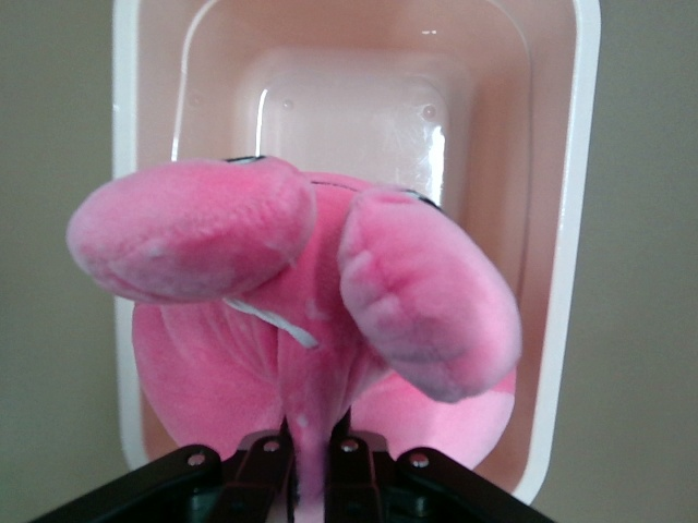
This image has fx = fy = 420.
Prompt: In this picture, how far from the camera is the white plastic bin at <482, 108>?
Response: About 32.3 cm.

